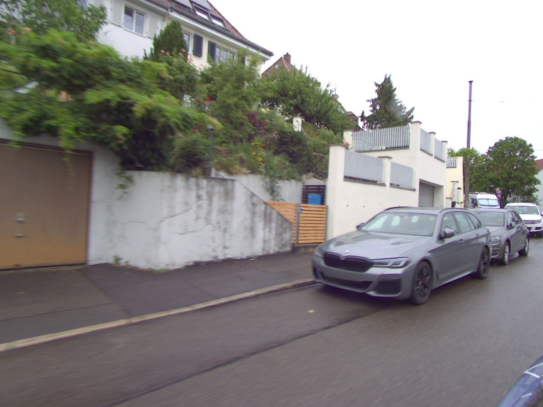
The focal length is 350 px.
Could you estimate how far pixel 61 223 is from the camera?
265 inches

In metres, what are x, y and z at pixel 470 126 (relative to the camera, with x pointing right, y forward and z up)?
(15.55, 27.75, 5.82)

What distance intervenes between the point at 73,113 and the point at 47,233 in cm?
230

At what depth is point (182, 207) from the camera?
725 centimetres

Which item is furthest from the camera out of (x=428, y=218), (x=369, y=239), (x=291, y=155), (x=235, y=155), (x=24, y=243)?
(x=291, y=155)

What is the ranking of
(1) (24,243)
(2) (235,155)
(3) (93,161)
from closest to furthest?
(1) (24,243), (3) (93,161), (2) (235,155)

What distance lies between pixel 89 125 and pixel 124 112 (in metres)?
0.73

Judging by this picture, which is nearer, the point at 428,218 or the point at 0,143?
the point at 0,143

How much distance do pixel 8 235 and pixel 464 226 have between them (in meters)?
8.69

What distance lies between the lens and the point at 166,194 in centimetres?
701

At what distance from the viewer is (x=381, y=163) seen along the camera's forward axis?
1242 cm

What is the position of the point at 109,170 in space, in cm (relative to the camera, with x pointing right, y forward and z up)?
(-351, 736, 70)

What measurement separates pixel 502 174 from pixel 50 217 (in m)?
70.7

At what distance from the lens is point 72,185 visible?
22.5 ft

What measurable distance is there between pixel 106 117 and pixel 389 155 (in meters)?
9.39

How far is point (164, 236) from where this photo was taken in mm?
6954

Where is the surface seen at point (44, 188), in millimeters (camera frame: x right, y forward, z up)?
(-4397, 6543, 280)

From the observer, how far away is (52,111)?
5.97m

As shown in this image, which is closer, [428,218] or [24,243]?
[24,243]

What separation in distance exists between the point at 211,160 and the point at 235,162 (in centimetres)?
67

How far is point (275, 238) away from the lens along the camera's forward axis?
8967 millimetres

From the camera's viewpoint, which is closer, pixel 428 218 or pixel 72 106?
pixel 72 106

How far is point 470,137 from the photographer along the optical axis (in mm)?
27722
